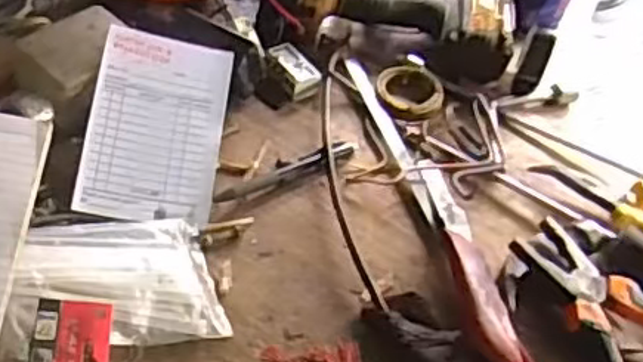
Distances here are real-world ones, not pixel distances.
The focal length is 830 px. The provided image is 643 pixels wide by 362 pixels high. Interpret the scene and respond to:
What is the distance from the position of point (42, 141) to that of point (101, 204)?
65 millimetres

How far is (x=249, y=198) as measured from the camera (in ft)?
2.057

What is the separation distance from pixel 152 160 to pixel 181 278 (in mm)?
102

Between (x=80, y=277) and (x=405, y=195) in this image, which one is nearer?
(x=80, y=277)

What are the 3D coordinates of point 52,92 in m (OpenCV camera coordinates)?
(-0.201, -0.067, 0.600)

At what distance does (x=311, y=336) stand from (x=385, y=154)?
0.591ft

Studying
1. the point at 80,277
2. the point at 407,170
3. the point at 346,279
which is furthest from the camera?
the point at 407,170

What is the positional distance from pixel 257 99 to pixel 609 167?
0.284 metres

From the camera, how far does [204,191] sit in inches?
23.85

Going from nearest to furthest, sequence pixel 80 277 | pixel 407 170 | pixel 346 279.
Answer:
1. pixel 80 277
2. pixel 346 279
3. pixel 407 170

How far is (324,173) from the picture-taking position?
0.660 m

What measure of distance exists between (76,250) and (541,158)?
0.382 meters

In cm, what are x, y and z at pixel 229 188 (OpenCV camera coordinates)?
(-7.0, 0.6, 62.6)

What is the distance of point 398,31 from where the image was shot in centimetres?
81.0

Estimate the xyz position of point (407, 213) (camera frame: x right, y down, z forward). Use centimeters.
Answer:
(6.1, 2.5, 65.0)

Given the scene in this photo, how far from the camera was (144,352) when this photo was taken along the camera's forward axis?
0.523m

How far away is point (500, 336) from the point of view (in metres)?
0.553

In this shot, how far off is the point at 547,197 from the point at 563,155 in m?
0.061

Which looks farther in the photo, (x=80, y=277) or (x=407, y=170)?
(x=407, y=170)

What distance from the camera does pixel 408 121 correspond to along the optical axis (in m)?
0.708

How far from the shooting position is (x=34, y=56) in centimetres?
60.3

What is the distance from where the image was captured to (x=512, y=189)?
2.263 ft
